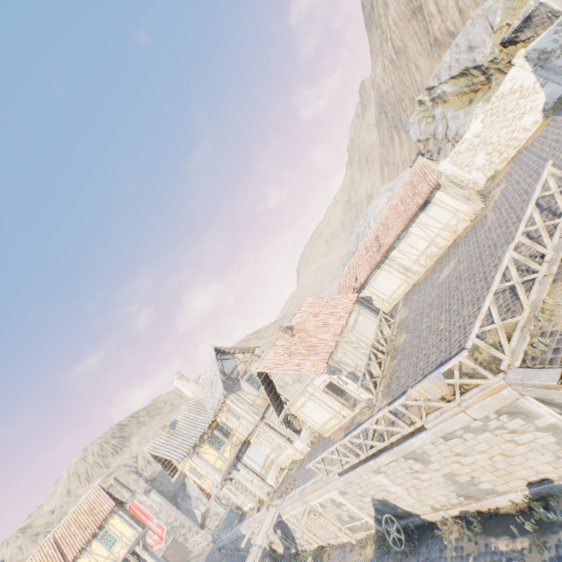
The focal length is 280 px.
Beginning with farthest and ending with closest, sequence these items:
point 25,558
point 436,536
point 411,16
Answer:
point 25,558 > point 411,16 > point 436,536

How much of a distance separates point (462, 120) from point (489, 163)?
3.99 m

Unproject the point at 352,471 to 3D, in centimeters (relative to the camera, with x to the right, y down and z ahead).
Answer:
(300, 798, 1179)

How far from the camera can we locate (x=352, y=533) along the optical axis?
14648 mm

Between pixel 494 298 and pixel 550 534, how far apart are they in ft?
21.3

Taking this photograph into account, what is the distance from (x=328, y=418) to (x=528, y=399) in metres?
11.7

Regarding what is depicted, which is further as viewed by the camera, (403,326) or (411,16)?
(411,16)

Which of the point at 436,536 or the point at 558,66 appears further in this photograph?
the point at 558,66

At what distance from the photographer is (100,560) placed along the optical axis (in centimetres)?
2134

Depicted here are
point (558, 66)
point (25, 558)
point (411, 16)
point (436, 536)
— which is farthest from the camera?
point (25, 558)

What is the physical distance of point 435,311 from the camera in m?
13.7

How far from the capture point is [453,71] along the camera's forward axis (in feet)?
66.3

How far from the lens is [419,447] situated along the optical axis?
924 cm

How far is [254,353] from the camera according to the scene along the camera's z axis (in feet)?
77.3

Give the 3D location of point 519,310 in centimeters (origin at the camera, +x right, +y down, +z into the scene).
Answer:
(693, 85, 816)

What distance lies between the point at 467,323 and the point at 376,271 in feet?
35.3

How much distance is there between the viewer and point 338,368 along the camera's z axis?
47.9 ft

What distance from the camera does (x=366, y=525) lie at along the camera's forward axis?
1365cm

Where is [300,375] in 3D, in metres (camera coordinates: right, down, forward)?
(1.11, 5.30, 15.79)

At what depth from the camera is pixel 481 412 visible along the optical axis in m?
7.53

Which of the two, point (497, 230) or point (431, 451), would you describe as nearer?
point (431, 451)

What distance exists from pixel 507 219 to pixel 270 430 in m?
18.9

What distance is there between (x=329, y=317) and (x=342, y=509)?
391 inches
